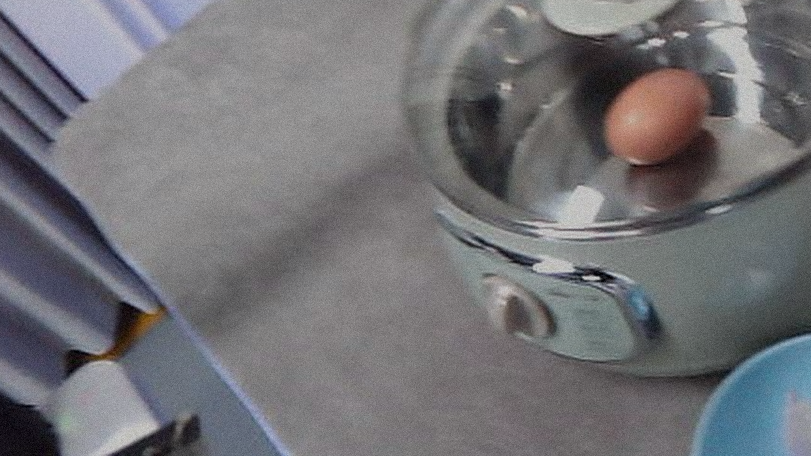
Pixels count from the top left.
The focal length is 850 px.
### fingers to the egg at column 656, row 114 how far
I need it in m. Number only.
0.326

